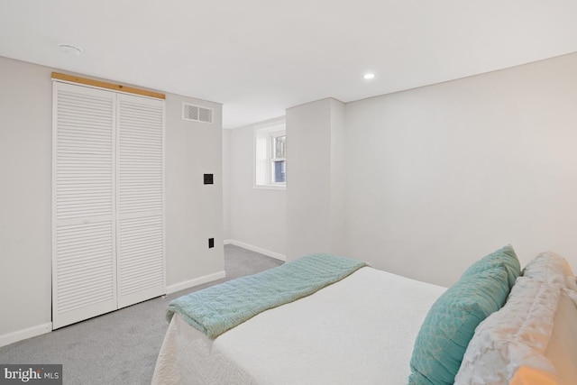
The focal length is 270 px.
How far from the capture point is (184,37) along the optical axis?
194 centimetres

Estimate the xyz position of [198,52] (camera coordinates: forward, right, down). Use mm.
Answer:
(2188, -732, -1140)

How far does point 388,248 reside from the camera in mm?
3240

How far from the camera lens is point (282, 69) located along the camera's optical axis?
252 centimetres

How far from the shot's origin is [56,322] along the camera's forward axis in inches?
96.1

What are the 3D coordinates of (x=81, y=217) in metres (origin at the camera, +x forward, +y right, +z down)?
(2.59, -2.00, 0.24)

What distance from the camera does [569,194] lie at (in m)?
2.18

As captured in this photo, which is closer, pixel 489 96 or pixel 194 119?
pixel 489 96

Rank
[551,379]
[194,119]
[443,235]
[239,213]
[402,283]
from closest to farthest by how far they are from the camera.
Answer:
[551,379], [402,283], [443,235], [194,119], [239,213]

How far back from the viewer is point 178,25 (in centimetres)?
180

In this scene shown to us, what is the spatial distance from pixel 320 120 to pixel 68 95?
8.77ft

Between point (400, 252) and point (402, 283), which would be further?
point (400, 252)

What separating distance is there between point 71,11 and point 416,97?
306 centimetres

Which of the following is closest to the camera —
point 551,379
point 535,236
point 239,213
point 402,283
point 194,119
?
point 551,379

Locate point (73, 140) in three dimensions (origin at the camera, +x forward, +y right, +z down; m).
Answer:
(2.54, -2.03, -0.49)

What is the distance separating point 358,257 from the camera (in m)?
3.51

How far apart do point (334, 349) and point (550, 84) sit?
108 inches

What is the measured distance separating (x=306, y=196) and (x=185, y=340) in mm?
2456

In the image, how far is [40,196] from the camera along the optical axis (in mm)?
2395

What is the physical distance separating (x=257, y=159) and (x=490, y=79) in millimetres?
3536

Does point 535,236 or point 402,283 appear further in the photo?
point 535,236

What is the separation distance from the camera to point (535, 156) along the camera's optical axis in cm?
231

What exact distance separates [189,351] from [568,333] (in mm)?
1576
